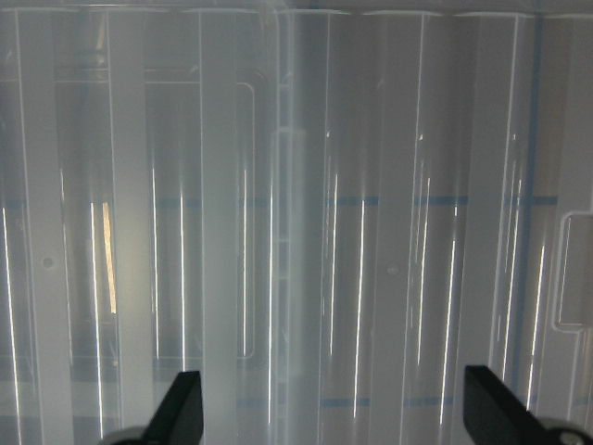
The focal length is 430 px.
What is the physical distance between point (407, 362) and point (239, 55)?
39.1 cm

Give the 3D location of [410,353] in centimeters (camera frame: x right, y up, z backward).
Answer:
(12.9, -15.2, -50.0)

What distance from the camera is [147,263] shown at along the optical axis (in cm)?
47.9

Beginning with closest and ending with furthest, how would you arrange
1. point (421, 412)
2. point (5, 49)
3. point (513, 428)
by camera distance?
point (513, 428)
point (5, 49)
point (421, 412)

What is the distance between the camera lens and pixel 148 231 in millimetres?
474

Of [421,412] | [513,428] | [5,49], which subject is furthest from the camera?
[421,412]

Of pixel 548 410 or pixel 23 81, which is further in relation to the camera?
pixel 548 410

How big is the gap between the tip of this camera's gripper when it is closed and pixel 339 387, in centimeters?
37.1

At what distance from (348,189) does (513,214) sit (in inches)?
7.34

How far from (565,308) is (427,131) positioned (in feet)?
0.856

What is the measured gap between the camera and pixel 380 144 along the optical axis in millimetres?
468

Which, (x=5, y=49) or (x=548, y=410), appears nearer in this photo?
(x=5, y=49)

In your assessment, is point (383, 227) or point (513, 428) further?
point (383, 227)

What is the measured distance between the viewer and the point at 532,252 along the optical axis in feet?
1.594

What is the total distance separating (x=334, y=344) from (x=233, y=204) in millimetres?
198

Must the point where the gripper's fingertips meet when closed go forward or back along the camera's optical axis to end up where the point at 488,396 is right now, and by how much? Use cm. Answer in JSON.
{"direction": "back", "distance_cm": 3.5}

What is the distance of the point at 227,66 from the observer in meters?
0.453

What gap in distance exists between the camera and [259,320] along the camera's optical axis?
1.610 ft

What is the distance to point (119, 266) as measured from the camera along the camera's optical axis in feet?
1.573

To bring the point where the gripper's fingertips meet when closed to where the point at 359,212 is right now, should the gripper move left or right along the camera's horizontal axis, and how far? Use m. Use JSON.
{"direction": "right", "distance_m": 0.056}

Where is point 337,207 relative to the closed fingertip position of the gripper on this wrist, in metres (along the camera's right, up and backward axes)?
(0.032, 0.075, -0.316)

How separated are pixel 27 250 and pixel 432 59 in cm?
48.8

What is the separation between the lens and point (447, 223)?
0.481 metres

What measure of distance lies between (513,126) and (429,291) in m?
0.203

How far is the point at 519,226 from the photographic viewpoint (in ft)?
1.580

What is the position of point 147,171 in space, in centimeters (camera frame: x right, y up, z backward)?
(-16.3, 5.6, -46.5)

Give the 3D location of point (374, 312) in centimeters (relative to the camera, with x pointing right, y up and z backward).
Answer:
(8.7, -10.3, -49.3)
